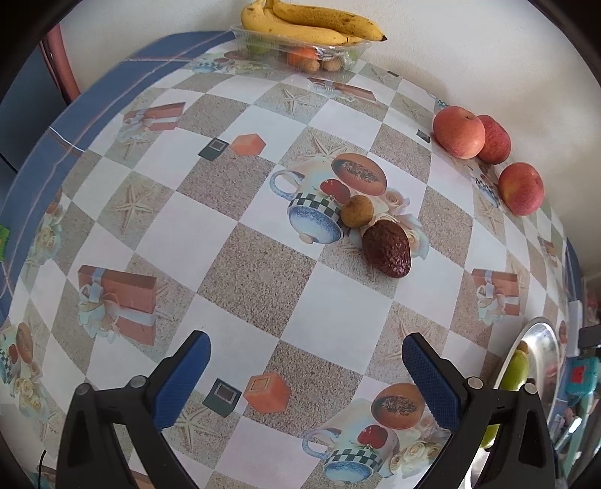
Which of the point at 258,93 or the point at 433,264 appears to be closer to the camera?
the point at 433,264

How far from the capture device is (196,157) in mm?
171

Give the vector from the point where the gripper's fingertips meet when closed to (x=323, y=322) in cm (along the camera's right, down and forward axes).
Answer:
(1.3, 0.4, 2.2)

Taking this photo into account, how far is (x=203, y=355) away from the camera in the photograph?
96mm

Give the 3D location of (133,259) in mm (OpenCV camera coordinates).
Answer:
(-131, -4, 142)

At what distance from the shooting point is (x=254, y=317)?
147 millimetres

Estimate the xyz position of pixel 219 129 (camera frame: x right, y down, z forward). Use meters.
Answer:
(-0.080, -0.127, 0.181)

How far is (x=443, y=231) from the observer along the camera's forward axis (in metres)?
0.185

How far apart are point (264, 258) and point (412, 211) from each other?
0.440 feet

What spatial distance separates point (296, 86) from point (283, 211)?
0.571 ft

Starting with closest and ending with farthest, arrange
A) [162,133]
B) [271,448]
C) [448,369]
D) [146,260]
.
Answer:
[448,369], [271,448], [146,260], [162,133]

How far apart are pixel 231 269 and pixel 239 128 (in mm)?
135

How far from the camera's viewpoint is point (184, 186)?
16.4 centimetres

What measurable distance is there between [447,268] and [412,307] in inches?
2.09

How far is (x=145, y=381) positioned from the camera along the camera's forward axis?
6.1 cm

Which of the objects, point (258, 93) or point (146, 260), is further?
point (258, 93)

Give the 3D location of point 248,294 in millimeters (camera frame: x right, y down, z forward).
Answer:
(-37, 20, 150)

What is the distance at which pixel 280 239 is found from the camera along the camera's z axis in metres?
0.164

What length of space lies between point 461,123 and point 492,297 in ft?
0.641

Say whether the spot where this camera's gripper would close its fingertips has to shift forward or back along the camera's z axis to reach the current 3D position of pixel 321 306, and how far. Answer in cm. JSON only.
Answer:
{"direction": "forward", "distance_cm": 2.5}

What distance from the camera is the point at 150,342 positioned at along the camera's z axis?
129mm

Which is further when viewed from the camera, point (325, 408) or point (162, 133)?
point (162, 133)

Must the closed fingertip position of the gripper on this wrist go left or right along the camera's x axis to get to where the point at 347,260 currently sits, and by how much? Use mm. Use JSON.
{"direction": "right", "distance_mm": 32}

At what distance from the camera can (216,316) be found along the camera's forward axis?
0.143m

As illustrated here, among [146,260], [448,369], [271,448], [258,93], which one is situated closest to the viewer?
[448,369]

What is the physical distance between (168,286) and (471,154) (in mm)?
340

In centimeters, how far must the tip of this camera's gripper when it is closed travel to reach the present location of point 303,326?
2.0
